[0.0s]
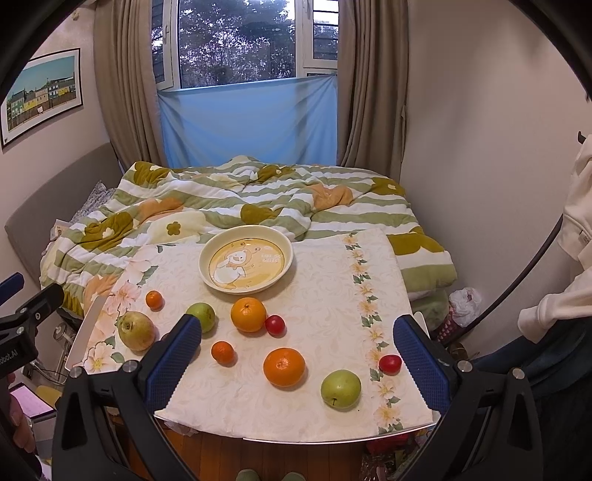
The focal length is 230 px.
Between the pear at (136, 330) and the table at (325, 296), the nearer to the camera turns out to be the pear.
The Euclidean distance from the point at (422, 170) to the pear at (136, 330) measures 1375 millimeters.
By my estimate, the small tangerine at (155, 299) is 373 millimeters from the camera.
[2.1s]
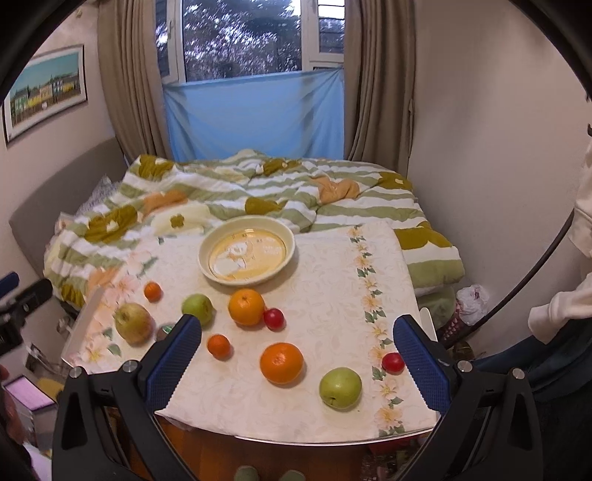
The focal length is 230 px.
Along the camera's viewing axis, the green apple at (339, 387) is 232 millimeters out.
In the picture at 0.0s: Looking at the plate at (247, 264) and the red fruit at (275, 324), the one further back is the plate.
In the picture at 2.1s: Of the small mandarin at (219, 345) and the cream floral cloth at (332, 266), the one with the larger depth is the cream floral cloth.
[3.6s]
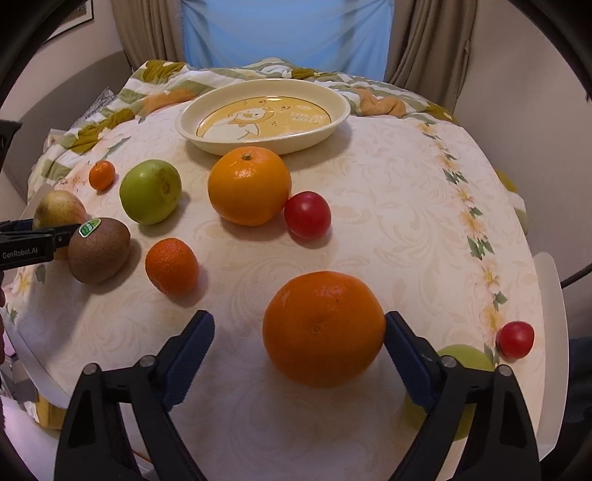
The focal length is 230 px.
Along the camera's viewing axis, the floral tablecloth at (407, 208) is 179 millimeters out.
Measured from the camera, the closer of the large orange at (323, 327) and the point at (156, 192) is the large orange at (323, 327).
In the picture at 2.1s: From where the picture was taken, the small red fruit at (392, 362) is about 270 millimeters away.
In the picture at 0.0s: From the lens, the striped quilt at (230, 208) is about 953 millimeters away.
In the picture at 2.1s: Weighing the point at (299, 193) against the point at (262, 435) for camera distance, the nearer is the point at (262, 435).
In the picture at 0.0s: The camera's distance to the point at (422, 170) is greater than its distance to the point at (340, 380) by 814 millimeters.
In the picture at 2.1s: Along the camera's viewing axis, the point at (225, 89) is 1233 millimeters out.
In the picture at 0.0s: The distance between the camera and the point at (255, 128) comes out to 1435 millimeters.
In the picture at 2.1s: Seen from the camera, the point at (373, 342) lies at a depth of 318 millimeters.
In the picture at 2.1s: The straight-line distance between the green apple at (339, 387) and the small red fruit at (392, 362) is 92 millimeters.
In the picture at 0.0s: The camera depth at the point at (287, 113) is 1375 millimeters.
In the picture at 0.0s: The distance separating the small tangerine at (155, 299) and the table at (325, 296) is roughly 334 millimeters.
